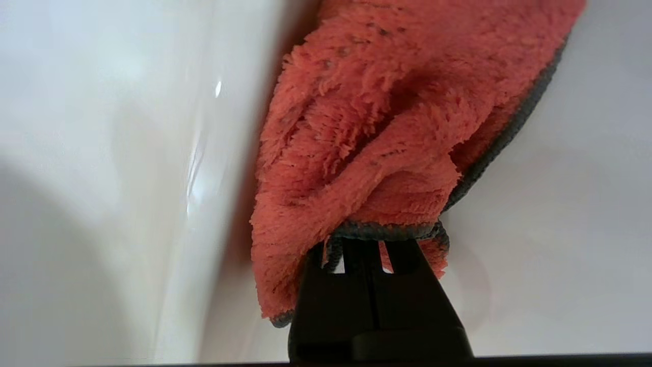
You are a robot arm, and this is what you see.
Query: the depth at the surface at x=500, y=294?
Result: Roughly 12.5 cm.
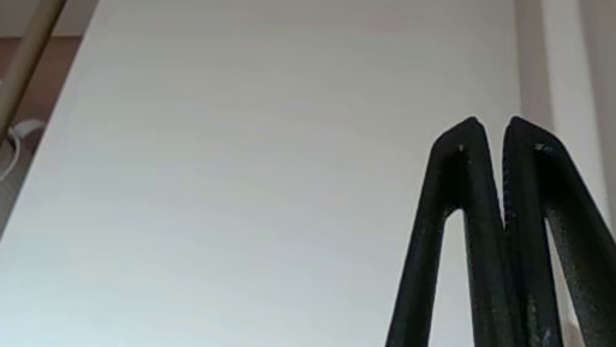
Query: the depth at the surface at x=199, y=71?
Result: Roughly 42.1 cm.
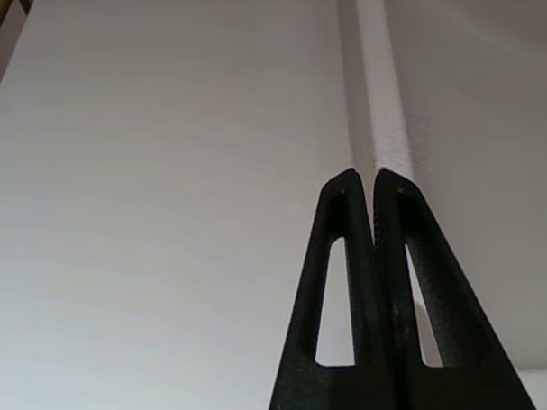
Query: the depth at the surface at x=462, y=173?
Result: Roughly 37.4 cm.
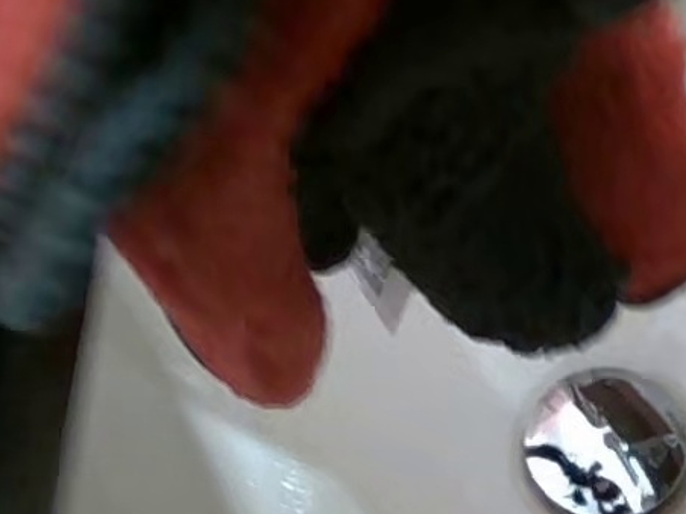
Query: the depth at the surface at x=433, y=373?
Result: Roughly 47.0 cm.
